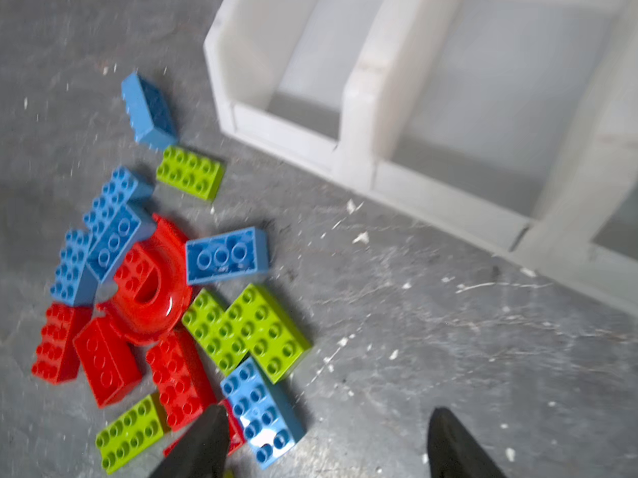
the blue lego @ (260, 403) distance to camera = 0.245 m
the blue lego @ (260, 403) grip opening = 0.036 m
